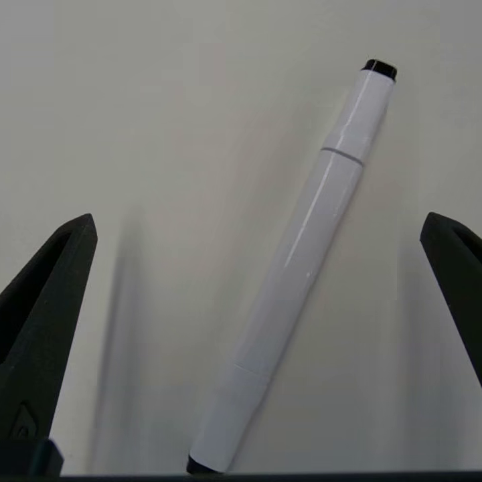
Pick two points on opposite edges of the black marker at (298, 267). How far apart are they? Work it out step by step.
True size ≈ 1.6 cm
Edge pixels: (274, 257), (317, 276)
Size in pixels = sqrt((317 - 274)^2 + (276 - 257)^2) = 47 px
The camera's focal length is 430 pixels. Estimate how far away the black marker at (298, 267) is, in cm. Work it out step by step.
Distance = focal length * true size / size in pixels = 430 * 1.6 / 47 = 14.6 cm
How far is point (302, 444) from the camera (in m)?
0.154
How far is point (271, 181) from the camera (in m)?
0.161
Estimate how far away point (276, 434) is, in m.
0.154
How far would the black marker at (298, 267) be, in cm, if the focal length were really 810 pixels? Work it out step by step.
Distance = focal length * true size / size in pixels = 810 * 1.6 / 47 = 27.6 cm
